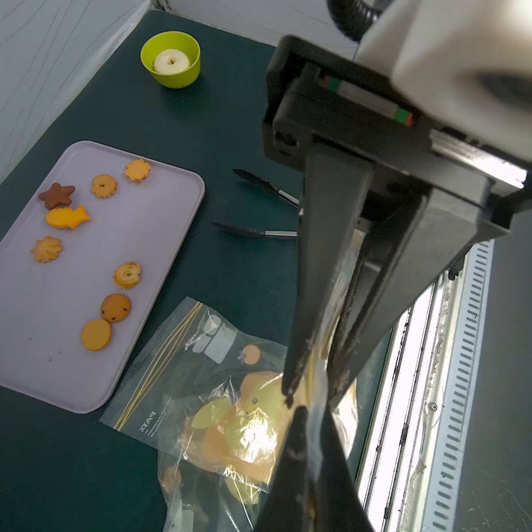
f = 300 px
What's the minimum gripper opening that fits around the lilac tray? In centimeters, please. Digits only. 27.3
What's the z-distance of the round cookie at pixel <115, 309> from the camera? In centimeters, please. Digits only. 45.4
